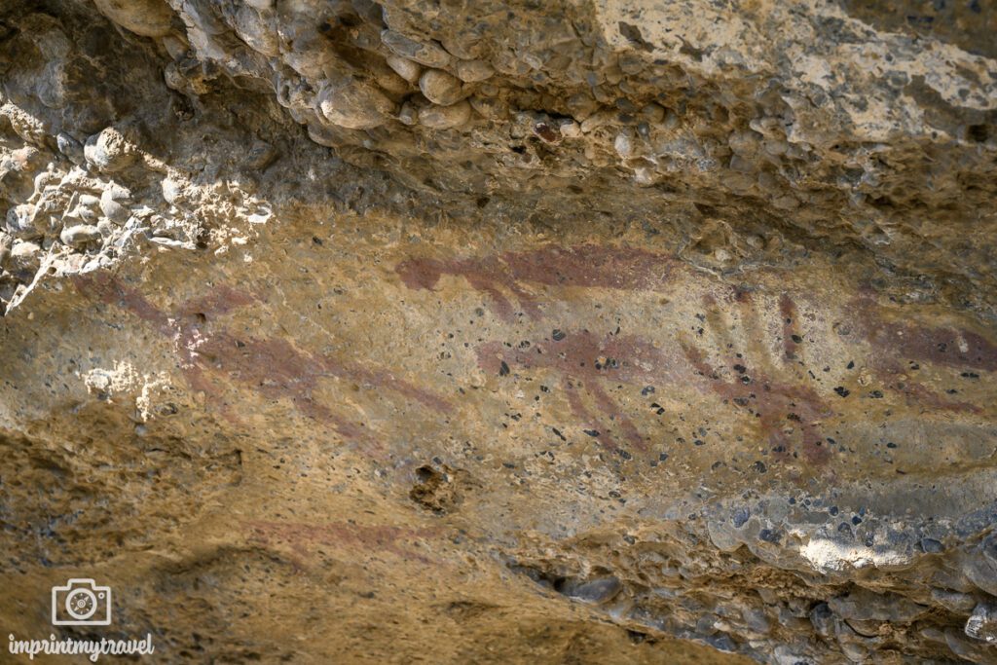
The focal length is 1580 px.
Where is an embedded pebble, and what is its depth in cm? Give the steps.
Location: (416, 49)
Edge pixels: (381, 36), (450, 61)
Size in the image = sqrt((450 - 381)^2 + (61 - 36)^2) = 73 px
Physical size ≈ 5.5 cm
Distance = focal length * physical size / size in the image = 1580 * 5.5 / 73 = 119.0 cm
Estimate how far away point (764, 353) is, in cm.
132.2
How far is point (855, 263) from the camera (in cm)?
127.2
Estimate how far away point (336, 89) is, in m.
1.226
